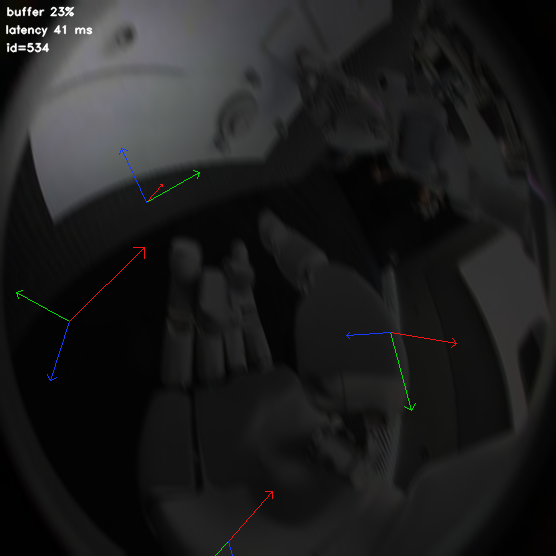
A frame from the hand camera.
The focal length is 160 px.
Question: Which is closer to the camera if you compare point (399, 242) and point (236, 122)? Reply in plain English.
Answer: point (236, 122)

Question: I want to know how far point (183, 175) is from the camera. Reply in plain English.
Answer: Its depth is about 8.1 in.

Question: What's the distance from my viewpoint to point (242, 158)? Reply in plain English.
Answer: 11.3 in or so.

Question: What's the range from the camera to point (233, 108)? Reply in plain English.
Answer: It's roughly 5.9 in from the lens.

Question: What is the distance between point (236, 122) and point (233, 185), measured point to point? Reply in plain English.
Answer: Best guess: 8.1 in.

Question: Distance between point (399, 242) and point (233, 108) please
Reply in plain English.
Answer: About 142.0 in, straight-line.

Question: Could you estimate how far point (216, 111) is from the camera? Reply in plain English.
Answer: Roughly 5.9 in from the viewpoint.

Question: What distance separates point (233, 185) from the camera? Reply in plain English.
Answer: The camera is 14.3 in from point (233, 185).

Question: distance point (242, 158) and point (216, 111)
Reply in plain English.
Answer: 5.5 in

